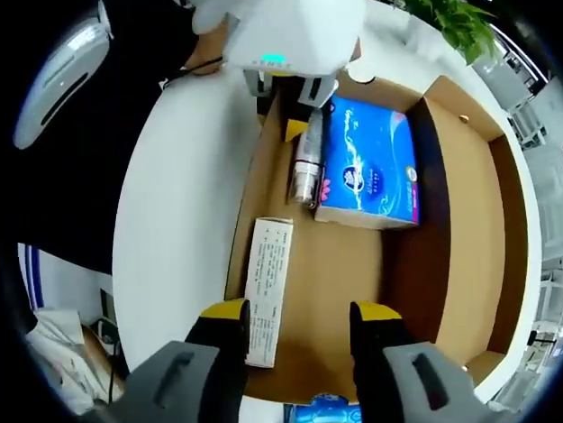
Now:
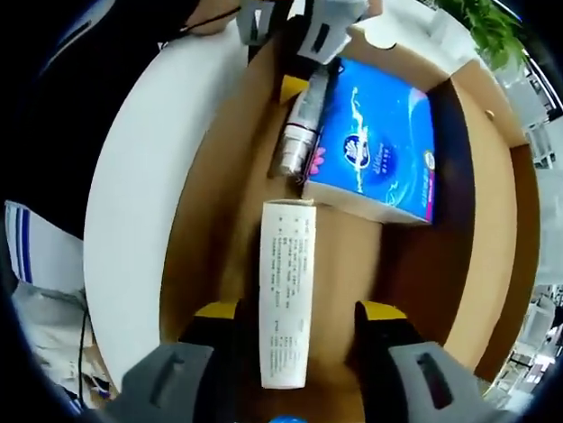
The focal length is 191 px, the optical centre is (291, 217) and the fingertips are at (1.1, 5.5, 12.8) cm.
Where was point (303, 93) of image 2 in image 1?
[304, 132]
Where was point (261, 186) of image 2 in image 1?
[280, 211]
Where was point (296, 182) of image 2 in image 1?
[309, 207]
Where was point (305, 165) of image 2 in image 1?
[315, 193]
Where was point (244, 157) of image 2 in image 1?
[266, 191]
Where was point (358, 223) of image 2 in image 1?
[361, 232]
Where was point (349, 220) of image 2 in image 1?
[353, 231]
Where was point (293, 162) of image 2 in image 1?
[305, 191]
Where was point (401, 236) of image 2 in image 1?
[398, 238]
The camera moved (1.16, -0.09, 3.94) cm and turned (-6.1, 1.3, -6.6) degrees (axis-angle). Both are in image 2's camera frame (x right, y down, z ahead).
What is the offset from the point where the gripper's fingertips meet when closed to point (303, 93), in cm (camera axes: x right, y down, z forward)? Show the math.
Same point in image 1: (304, 132)
Lens distortion: too large to triangulate
Depth by eye: about 14.2 cm
Right of the camera: about 1.0 cm
Down from the camera: about -10.9 cm
From the fingertips = (right, down, depth) - fingertips = (1.0, -10.9, 14.2) - (1.1, 5.5, 12.8) = (-0.1, -16.4, 1.4) cm
Would the fingertips close on that exact spot? no
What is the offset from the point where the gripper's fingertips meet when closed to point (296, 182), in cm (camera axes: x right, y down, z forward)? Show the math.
Same point in image 1: (309, 207)
Lens distortion: small
With the camera's turn undone = (309, 207) rotated by (6.1, -1.3, 6.6) degrees = (307, 188)
Disparity in x = 307 - 296 = 11 px
Pixels from centre = 307 - 291 = 16 px
Depth = (focal length * move right - pixels from centre * move ahead) / disparity = (191 * 1.16 - 16 * 3.94) / 11 = (221.56 - 63.04) / 11 = 158.52 / 11 = 14.4 cm
Right of the camera = (x - centre x) * depth / focal length = (296 - 291) * 14.4 / 191 = 0.4 cm
Down from the camera = (y - centre y) * depth / focal length = (182 - 217) * 14.4 / 191 = -2.6 cm
From the fingertips = (right, down, depth) - fingertips = (0.4, -2.6, 14.4) - (1.1, 5.5, 12.8) = (-0.7, -8.1, 1.6) cm
Would the fingertips close on that exact spot? no
